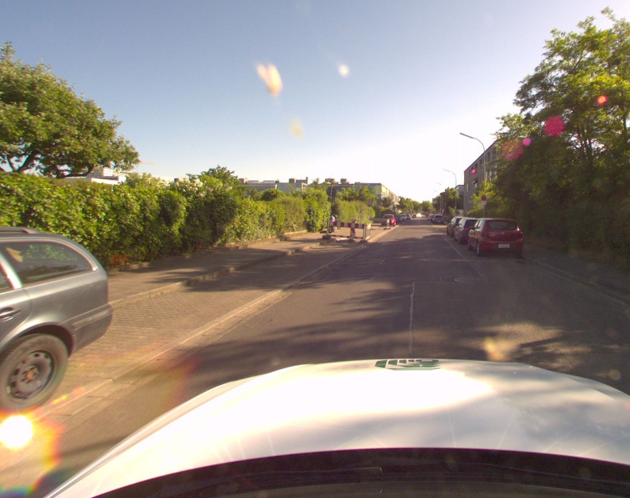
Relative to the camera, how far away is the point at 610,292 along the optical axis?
23.3ft

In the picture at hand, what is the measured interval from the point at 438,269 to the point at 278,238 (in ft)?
34.7

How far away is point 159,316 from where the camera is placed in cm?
672

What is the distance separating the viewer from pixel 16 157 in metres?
11.6

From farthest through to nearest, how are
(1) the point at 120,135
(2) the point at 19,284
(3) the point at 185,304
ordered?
(1) the point at 120,135
(3) the point at 185,304
(2) the point at 19,284

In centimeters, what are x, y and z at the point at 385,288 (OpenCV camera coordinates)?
(151, 81, 812)

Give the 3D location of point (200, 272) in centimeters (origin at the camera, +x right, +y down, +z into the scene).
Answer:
(-248, 50, 988)

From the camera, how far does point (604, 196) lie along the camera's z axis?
13094 millimetres

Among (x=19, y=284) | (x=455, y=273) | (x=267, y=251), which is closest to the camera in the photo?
(x=19, y=284)

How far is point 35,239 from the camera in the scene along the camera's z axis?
161 inches

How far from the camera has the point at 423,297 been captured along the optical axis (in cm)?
702

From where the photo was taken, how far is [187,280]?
914cm

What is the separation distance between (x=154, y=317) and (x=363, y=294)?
342 centimetres

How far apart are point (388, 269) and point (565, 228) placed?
870 cm

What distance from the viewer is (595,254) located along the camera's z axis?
11209 mm

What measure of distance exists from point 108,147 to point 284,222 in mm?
10230

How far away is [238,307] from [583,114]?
13312 millimetres

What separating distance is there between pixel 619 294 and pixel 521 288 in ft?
6.17

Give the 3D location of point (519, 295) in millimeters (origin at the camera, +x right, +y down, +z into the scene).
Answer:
(3938, 930, 6967)

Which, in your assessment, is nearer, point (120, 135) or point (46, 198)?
point (46, 198)

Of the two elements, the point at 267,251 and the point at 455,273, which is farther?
the point at 267,251

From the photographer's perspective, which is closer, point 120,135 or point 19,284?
point 19,284

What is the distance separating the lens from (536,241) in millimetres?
16860
